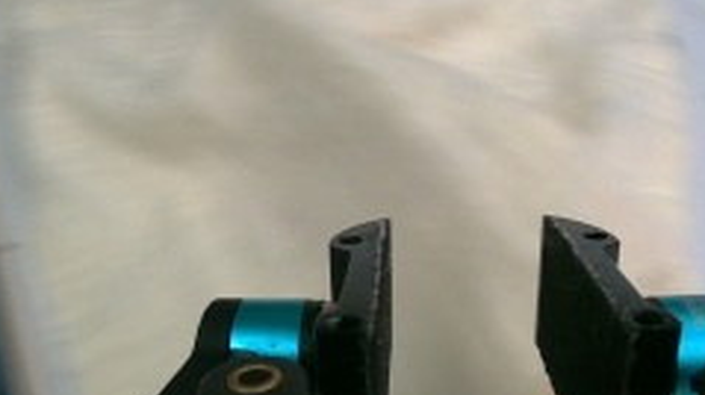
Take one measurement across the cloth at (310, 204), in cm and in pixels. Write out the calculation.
Real size ≈ 21.7 cm
Opposite edges: (20, 232), (686, 169)
Size in the image = √((686 - 20)² + (232 - 169)²) = 669 px
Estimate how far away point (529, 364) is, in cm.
16.9
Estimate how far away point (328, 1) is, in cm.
26.6
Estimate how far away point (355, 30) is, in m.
0.254
